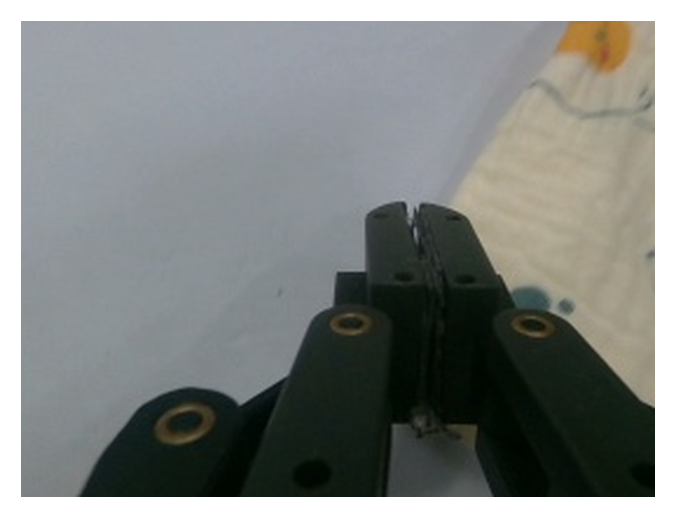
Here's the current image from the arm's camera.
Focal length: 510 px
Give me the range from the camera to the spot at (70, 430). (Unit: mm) 105
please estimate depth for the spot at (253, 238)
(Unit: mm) 128
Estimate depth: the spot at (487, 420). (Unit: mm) 81
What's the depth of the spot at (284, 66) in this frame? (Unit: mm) 158
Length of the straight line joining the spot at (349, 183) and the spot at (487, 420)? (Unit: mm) 75
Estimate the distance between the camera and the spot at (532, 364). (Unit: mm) 67
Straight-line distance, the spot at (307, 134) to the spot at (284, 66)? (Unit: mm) 29
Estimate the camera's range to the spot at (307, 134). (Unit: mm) 145
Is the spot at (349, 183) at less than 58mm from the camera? no
